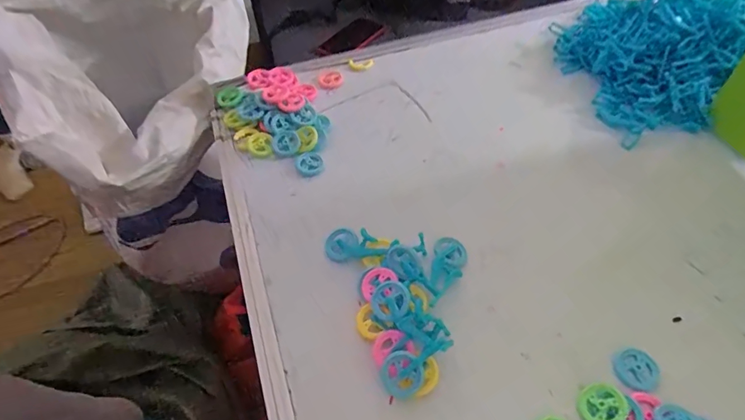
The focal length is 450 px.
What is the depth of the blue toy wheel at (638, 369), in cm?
31.9
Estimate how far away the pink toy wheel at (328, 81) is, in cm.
54.2
